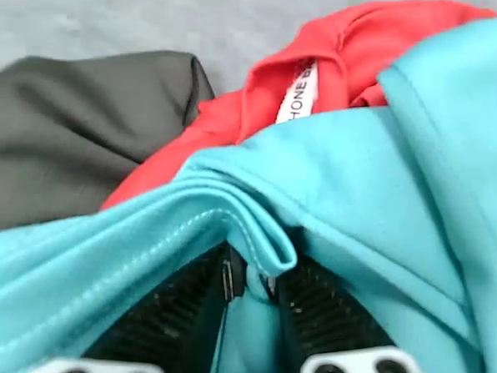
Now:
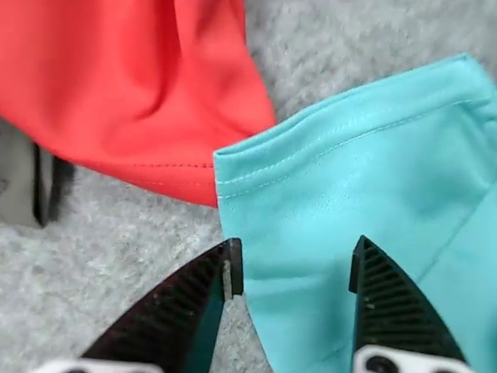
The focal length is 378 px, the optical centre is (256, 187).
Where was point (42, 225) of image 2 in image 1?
out of view
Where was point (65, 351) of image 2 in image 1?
out of view
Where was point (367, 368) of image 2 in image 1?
on the gripper
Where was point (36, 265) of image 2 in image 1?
out of view
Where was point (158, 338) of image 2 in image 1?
on the gripper
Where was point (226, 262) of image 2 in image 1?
on the gripper
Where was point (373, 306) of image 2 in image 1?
on the gripper
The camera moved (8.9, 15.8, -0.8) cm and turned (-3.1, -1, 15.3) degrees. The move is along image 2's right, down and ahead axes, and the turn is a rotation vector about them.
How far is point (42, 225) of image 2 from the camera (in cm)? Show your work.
In image 1: out of view, so can't triangulate
Depth by eye: about 13.9 cm
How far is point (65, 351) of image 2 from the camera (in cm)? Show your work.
In image 1: out of view, so can't triangulate
Depth by eye: about 15.3 cm
